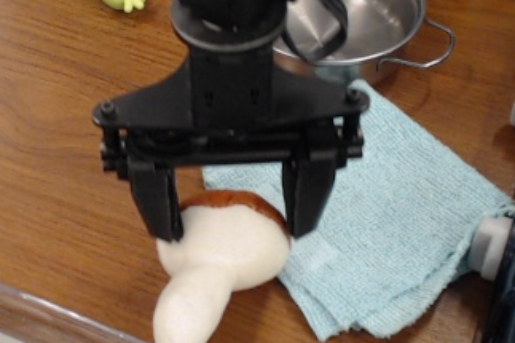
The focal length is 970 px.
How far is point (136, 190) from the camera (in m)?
0.374
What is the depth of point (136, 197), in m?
0.378
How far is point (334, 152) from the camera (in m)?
0.365
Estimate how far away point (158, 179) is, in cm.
37.0
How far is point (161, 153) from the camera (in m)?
0.372
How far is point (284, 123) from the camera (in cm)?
35.7
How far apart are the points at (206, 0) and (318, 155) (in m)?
0.082
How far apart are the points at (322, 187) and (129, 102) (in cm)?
8.2
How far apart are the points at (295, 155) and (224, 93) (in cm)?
5.0
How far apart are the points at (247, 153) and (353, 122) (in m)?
0.042
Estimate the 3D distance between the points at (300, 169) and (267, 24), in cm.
6.9
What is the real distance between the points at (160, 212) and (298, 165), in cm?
5.8
